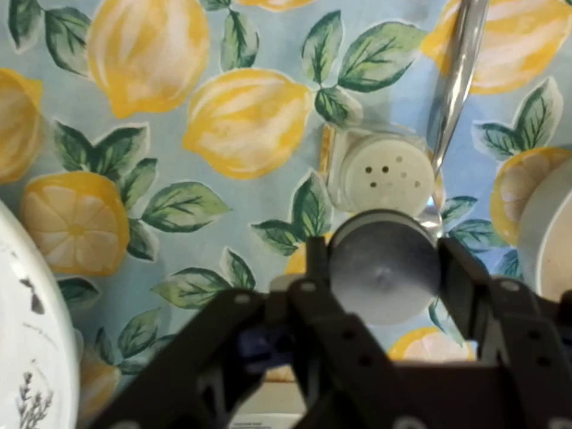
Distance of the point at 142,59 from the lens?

Close to 27 centimetres.

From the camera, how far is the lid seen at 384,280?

Around 16 centimetres.

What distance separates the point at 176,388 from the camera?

Estimated at 9 centimetres.

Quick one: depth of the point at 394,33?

It's 26 centimetres away.

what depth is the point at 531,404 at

About 7 centimetres.

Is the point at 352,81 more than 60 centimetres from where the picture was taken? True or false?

false

